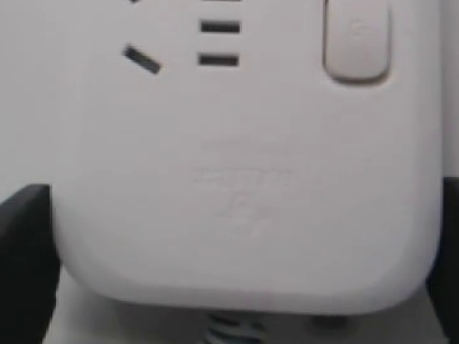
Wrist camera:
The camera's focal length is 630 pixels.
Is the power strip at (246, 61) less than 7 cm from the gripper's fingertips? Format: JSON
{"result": true}

